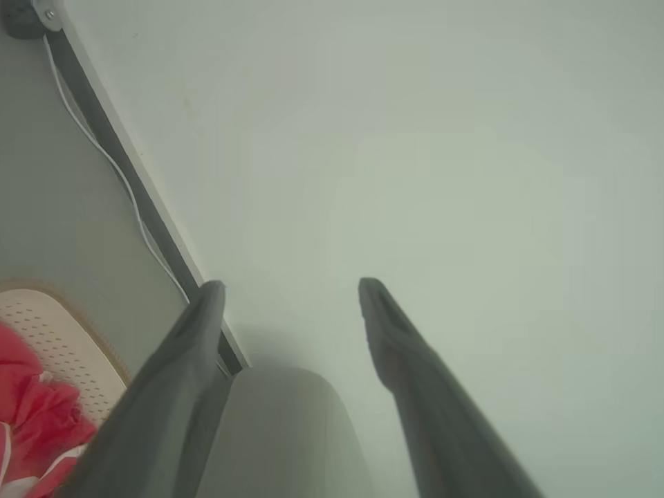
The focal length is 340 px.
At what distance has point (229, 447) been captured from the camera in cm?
60.0

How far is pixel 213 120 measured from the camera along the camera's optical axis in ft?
1.97

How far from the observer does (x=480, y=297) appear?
74.5 cm

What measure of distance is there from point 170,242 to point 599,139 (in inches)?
32.21

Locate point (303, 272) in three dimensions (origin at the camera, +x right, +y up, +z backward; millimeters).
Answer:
(-61, -54, -756)

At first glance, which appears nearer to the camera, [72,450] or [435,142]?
[72,450]

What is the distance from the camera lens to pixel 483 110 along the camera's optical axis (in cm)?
56.2

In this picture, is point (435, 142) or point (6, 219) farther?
point (435, 142)

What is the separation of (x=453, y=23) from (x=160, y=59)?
467 mm

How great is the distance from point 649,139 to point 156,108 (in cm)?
82.4

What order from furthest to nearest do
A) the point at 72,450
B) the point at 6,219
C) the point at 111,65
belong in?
the point at 111,65
the point at 6,219
the point at 72,450

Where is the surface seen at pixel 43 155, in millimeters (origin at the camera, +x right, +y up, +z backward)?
(-464, 152, -499)

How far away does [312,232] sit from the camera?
0.70 metres

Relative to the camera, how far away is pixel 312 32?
0.52 metres

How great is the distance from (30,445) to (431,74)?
74.0cm

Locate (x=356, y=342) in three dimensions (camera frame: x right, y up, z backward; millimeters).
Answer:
(63, -233, -848)

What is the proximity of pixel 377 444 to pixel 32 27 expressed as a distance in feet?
4.31

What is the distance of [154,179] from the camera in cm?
66.7

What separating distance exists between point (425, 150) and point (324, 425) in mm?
538

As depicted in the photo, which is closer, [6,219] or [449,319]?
[6,219]

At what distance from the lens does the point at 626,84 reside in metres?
0.53

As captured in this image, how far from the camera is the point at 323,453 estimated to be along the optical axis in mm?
588

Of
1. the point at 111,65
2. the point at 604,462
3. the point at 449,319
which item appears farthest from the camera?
the point at 604,462
